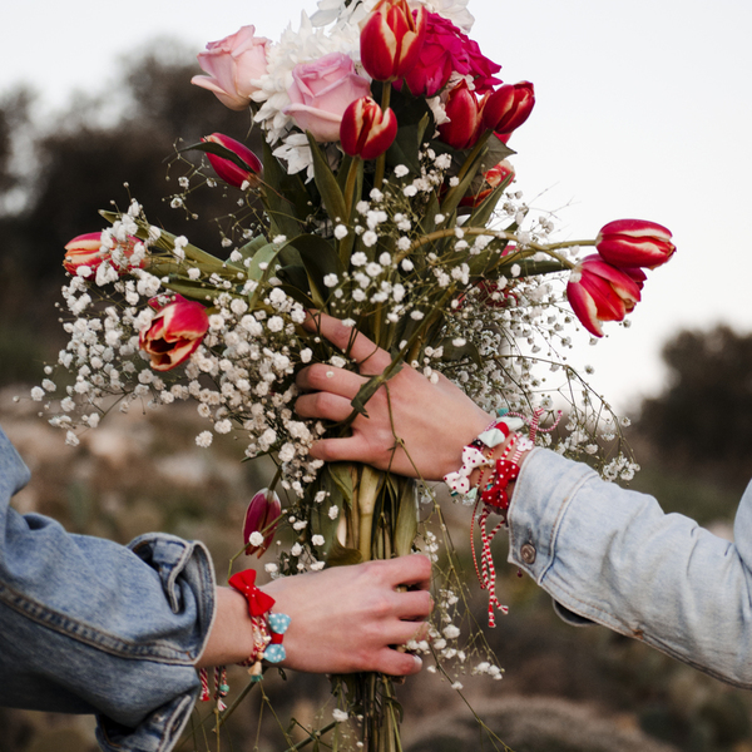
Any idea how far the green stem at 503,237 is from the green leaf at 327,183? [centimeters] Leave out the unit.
12.6
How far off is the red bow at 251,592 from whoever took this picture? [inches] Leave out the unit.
28.4
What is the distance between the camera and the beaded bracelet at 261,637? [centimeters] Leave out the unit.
71.4
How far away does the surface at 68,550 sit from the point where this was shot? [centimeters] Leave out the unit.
63.3
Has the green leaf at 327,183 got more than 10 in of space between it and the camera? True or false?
true
